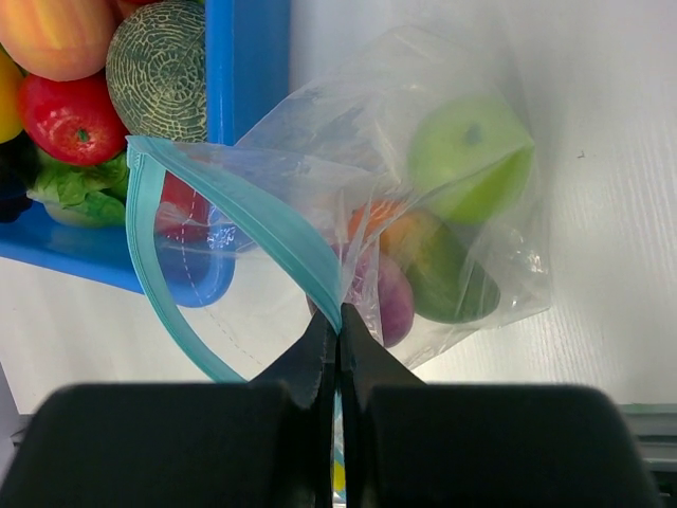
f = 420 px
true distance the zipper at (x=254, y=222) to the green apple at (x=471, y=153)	19 cm
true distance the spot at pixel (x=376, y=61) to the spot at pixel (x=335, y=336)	27 cm
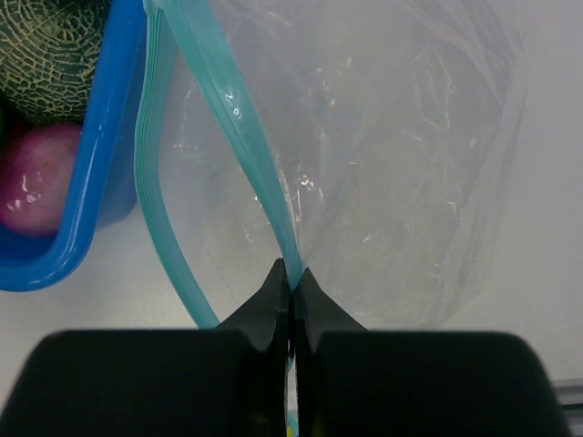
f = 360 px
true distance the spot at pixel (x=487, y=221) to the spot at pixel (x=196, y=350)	34 cm
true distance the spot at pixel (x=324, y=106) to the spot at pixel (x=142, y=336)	30 cm
